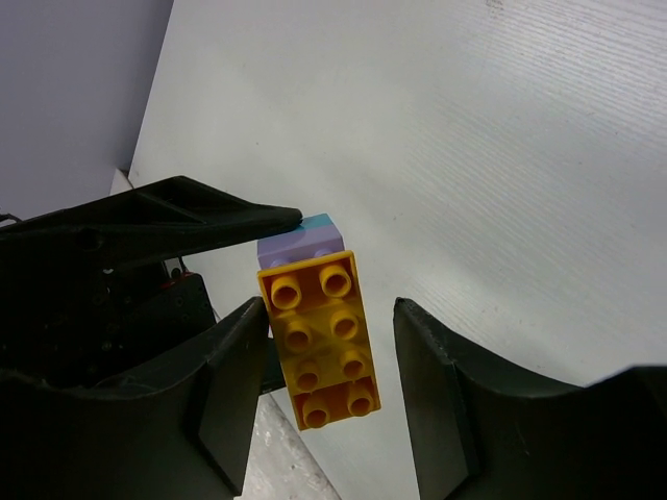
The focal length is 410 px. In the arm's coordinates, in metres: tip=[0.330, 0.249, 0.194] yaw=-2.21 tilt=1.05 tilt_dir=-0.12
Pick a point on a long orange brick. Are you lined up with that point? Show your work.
Long orange brick: pixel (318, 340)
Going straight down, the gripper lands at: (329, 305)
Offset right in the picture ≈ 0.004 m
Offset up in the picture ≈ -0.010 m
Picture right, in the arm's axes = (cos(yaw), sin(yaw)) = (cos(-2.21), sin(-2.21)) = (-0.597, -0.803)
Picture up, in the arm's axes = (-sin(yaw), cos(yaw)) = (0.803, -0.597)
Move = offset right · picture right + offset up · picture up = 0.004 · (-0.597, -0.803) + (-0.010) · (0.803, -0.597) = (-0.010, 0.003) m
New position = tip + move = (0.330, 0.249) + (-0.010, 0.003) = (0.320, 0.252) m
Length of the move = √((-0.010)² + 0.003²) = 0.010 m
Lined up (within 0.02 m)? 0.010 < 0.02, so yes
